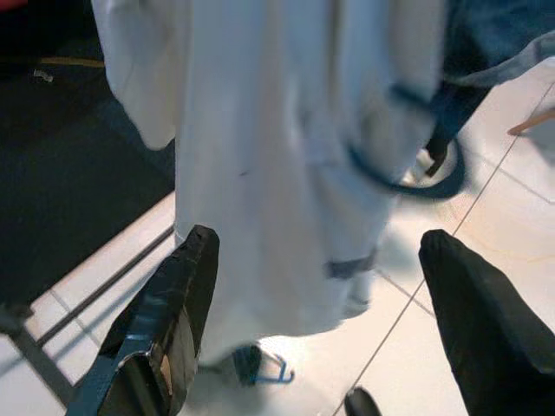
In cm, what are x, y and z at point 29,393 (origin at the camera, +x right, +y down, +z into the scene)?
(-49.3, 36.7, 68.3)

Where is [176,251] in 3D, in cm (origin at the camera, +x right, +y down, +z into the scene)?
(-2.6, 1.1, 8.7)

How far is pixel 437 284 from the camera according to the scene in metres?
0.09

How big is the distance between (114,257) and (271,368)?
450mm

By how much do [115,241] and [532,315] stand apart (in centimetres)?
90.0

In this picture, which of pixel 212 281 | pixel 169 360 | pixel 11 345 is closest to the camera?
pixel 169 360

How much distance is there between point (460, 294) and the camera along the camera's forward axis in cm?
8.1

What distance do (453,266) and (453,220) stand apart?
3.432ft

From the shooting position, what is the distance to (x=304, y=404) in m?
0.75

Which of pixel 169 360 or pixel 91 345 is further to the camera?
pixel 91 345

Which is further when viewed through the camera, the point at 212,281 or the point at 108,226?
the point at 108,226

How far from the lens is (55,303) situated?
0.77 m

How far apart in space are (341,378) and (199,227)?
0.80 meters

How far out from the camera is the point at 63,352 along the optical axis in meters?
0.72

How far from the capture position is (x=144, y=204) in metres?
0.89

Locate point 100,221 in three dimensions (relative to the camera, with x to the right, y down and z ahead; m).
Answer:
(-0.445, 0.037, 0.856)

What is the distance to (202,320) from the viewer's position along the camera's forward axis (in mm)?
85

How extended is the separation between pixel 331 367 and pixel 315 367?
1.52 inches

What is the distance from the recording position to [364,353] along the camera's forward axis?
2.677 feet

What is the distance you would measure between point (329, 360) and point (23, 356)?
641 millimetres

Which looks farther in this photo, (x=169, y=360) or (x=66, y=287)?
(x=66, y=287)

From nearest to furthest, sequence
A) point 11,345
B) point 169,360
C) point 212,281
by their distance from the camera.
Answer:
1. point 169,360
2. point 212,281
3. point 11,345

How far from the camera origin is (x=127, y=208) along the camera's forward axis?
878 millimetres
